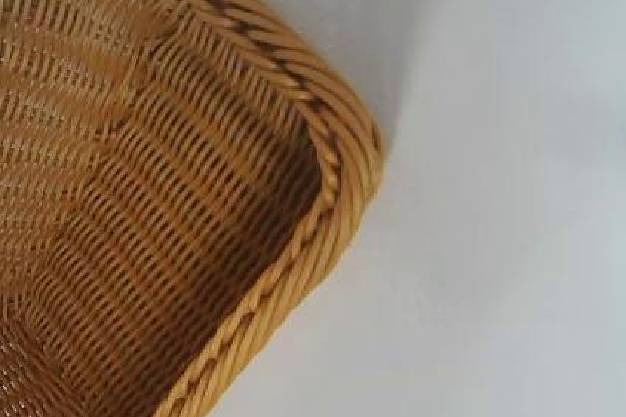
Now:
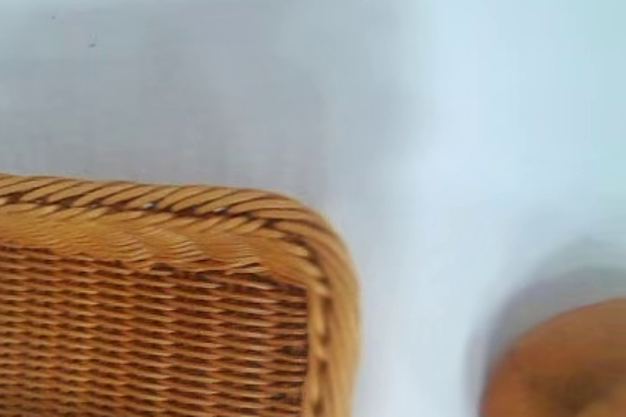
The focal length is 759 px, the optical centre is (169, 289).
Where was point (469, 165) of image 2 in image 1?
out of view
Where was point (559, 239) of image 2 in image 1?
out of view
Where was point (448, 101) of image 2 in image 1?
out of view
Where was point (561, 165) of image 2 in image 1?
out of view
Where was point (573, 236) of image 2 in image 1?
out of view
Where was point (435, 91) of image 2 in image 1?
out of view
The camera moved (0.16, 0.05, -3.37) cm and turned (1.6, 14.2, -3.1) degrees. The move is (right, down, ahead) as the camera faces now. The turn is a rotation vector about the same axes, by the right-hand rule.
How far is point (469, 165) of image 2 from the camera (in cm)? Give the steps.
In image 1: out of view, so can't triangulate
Depth by eye: about 29.1 cm
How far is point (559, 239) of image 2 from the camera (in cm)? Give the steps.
In image 1: out of view, so can't triangulate
Depth by eye: about 28.0 cm
